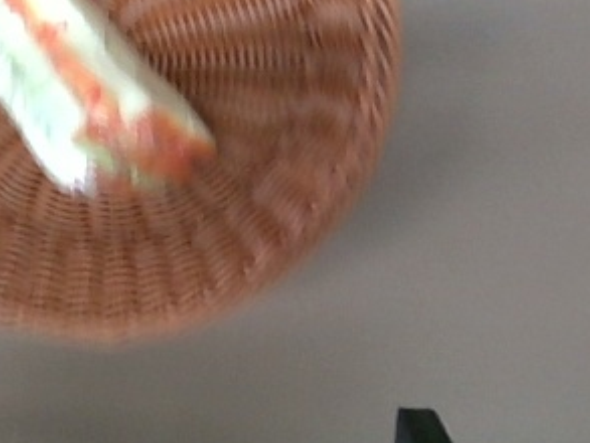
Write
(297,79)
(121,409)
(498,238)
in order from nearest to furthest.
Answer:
1. (297,79)
2. (498,238)
3. (121,409)

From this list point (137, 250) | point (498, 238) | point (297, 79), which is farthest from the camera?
point (498, 238)

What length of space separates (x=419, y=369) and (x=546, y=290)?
88 mm

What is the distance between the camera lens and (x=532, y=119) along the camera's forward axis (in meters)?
0.431

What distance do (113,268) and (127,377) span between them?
3.61 inches

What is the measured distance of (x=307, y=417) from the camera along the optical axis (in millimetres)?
499

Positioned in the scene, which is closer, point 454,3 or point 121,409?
point 454,3

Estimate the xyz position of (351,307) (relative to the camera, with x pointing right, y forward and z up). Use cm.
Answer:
(3.2, 47.0, -5.0)

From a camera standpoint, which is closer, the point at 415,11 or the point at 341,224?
the point at 415,11

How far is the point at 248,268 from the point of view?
0.401m

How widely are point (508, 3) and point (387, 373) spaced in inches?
8.96

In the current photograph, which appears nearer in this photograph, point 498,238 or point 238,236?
point 238,236

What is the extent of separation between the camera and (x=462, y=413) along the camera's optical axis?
503 millimetres

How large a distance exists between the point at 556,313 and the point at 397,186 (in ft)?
0.415

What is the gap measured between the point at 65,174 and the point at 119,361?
0.208m

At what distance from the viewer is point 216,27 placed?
39.1 centimetres

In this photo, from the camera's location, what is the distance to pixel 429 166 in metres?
0.438

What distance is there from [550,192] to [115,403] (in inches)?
11.36

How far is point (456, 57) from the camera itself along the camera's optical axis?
0.415 meters

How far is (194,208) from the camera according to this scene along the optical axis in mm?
424

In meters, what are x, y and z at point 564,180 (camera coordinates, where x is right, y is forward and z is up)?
(0.149, 0.446, 0.024)

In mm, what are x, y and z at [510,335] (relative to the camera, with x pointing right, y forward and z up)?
(127, 483, -67)

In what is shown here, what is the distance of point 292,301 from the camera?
466 mm
